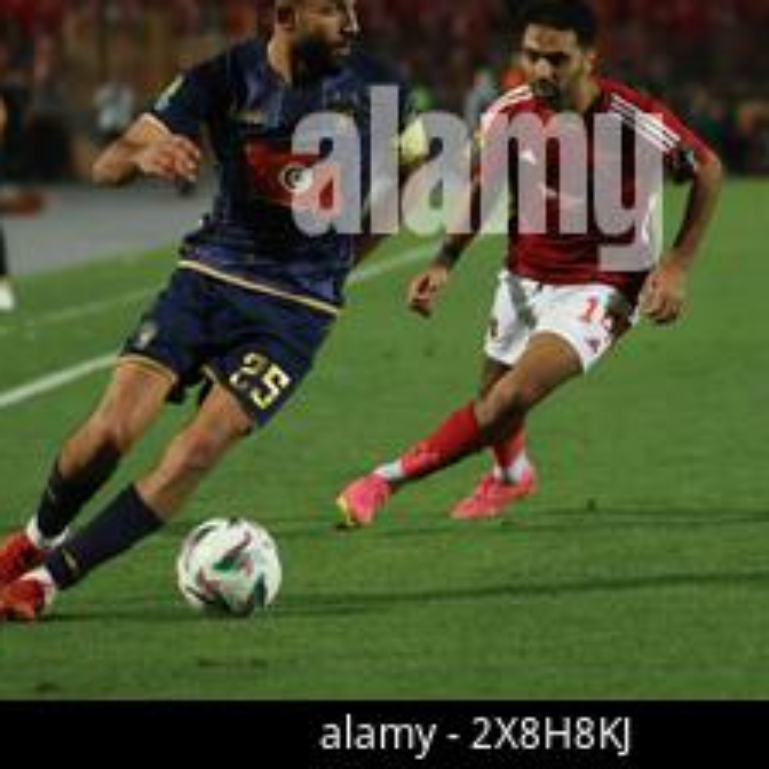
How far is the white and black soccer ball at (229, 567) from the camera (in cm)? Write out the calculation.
Endpoints: (175, 566), (282, 566)
Actual size ~ 31.9 cm
Apparent size = 282 - 175 = 107 px
Focal length ~ 6090 px
Depth = focal length * actual size / apparent size = 6090 * 31.9 / 107 = 1815.6 cm
